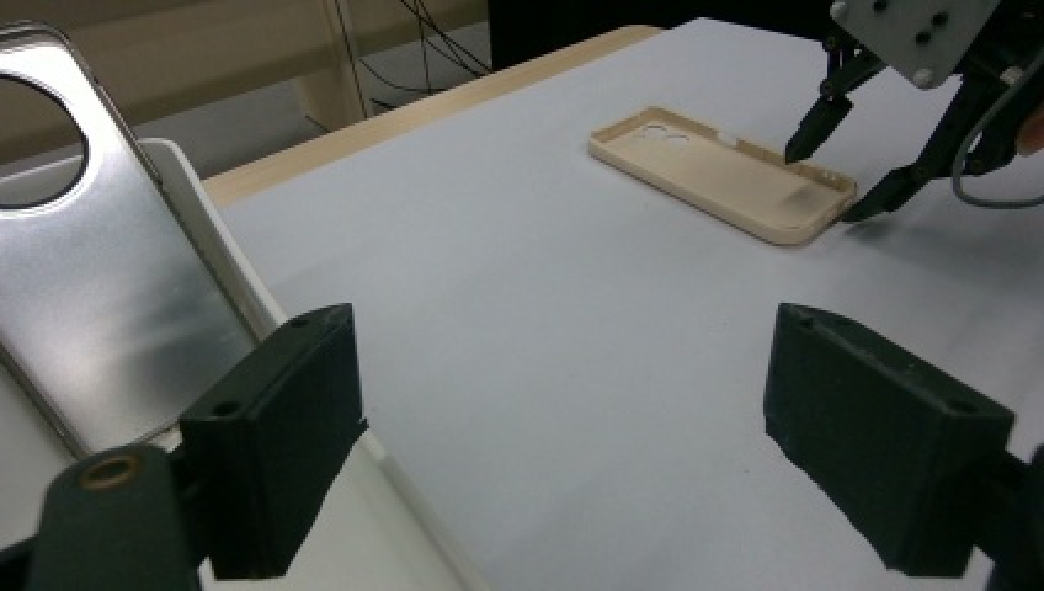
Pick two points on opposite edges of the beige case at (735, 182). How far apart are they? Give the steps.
Physical span ≈ 17.3 cm
Opposite edges: (596, 131), (834, 219)
Span in the image = √((834 - 596)² + (219 - 131)²) = 254 px
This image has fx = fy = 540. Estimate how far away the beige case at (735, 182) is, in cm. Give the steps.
Distance = focal length · physical span / span in the image = 540 · 17.3 / 254 = 36.8 cm
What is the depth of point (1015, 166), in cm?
34.7
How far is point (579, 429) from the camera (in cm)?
22.1
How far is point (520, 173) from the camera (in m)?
0.378
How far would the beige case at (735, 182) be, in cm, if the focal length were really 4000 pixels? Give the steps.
Distance = focal length · physical span / span in the image = 4000 · 17.3 / 254 = 272.4 cm
